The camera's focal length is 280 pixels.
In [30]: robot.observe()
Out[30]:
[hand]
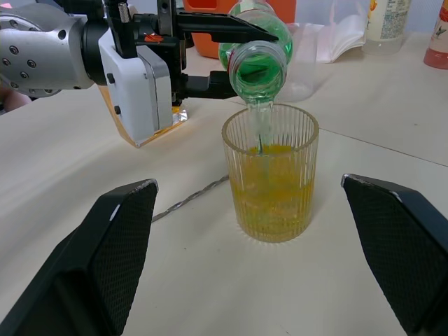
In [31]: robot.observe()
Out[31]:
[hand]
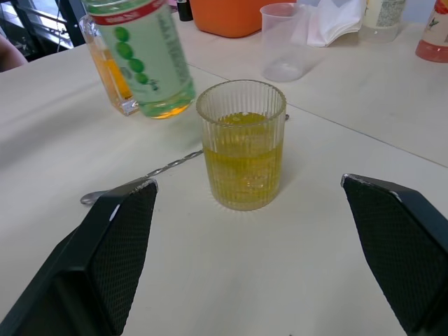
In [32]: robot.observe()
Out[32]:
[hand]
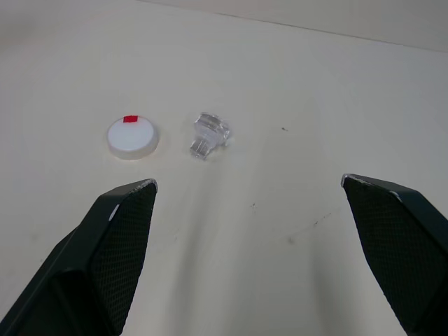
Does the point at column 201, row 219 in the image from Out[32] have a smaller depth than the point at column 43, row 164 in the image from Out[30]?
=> Yes
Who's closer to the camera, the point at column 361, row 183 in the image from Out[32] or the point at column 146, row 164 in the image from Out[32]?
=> The point at column 361, row 183 in the image from Out[32]
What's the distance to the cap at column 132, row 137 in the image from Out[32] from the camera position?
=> Approx. 8.8 inches
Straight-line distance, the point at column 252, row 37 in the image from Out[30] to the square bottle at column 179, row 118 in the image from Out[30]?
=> Approx. 8.8 inches
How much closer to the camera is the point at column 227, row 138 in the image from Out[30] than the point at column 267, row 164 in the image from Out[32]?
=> 1.2 inches
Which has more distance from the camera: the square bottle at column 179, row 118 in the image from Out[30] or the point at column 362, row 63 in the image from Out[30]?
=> The point at column 362, row 63 in the image from Out[30]
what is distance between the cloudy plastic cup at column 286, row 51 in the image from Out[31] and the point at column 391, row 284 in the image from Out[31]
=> Approx. 15.1 inches
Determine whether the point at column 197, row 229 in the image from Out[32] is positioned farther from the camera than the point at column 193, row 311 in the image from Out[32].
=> Yes
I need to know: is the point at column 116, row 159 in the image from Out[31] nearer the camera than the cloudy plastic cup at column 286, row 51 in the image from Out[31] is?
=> Yes
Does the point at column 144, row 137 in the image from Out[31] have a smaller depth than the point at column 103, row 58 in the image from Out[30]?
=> No
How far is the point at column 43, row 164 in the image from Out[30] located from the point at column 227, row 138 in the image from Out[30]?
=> Approx. 12.0 inches
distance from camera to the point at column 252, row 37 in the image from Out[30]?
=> Approx. 7.7 inches
